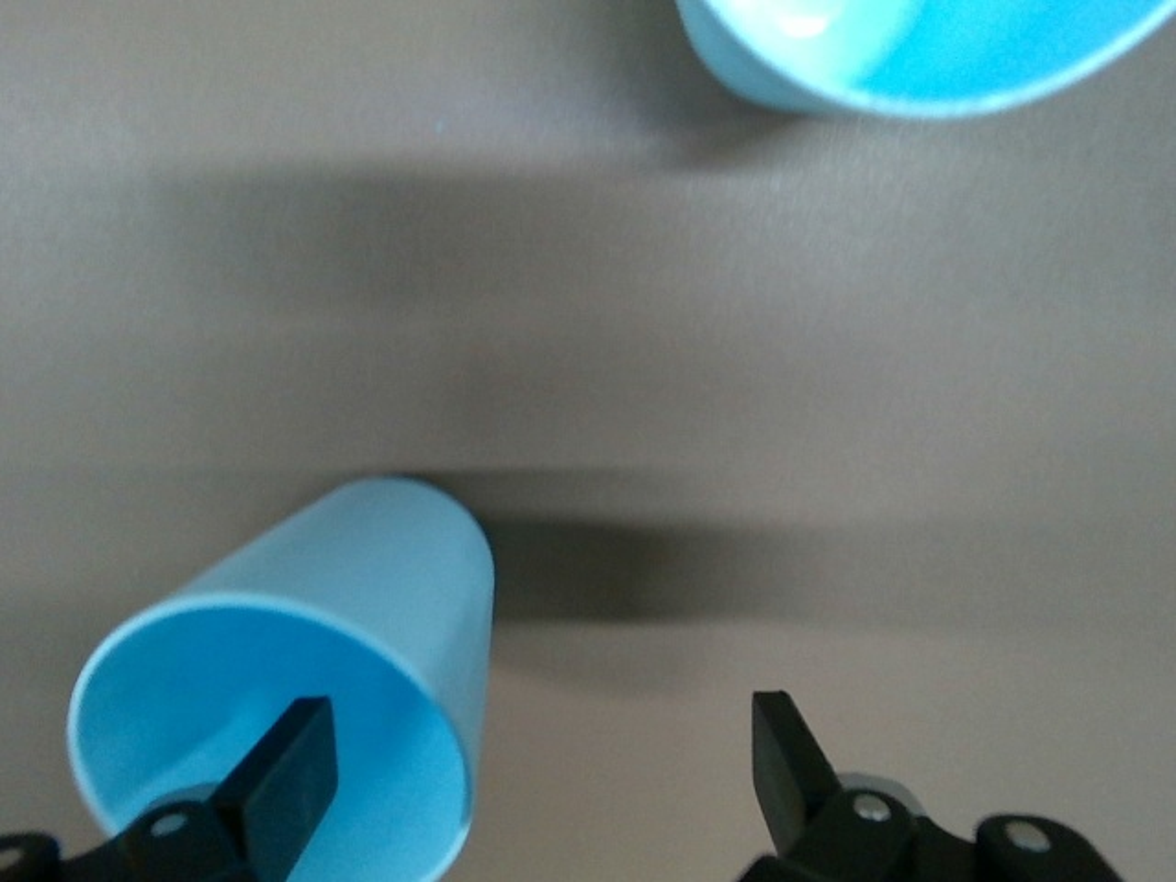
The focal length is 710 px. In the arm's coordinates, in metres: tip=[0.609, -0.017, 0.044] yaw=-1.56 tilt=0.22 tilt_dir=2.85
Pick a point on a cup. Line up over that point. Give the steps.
Cup: pixel (357, 605)
Spot straight below the gripper: (567, 581)
Error right in the image: about -0.034 m
Error up in the image: about 0.035 m, after correcting for the viewing angle (in raw pixels, the point is below the landing spot)
Image right, in the arm's axes = (cos(yaw), sin(yaw)) = (cos(-1.56), sin(-1.56)) = (0.011, -1.000)
Image up, in the arm's axes = (-sin(yaw), cos(yaw)) = (1.000, 0.011)
Move = error right * image right + error up * image up = -0.034 * (0.011, -1.000) + 0.035 * (1.000, 0.011) = (0.035, 0.034) m
Target = tip + move = (0.609, -0.017) + (0.035, 0.034) = (0.644, 0.017) m
Length of the move = sqrt(0.035^2 + 0.034^2) = 0.049 m
Lined up before the move (within 0.02 m)? 0.049 >= 0.02, so no
